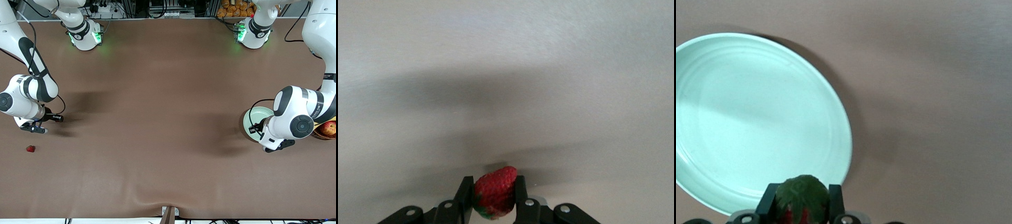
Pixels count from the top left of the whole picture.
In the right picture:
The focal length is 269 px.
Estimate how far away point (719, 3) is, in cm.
22.8
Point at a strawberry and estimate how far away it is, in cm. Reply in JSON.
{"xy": [802, 205], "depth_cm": 12.9}
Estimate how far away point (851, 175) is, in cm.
28.1
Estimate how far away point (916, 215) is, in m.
0.291
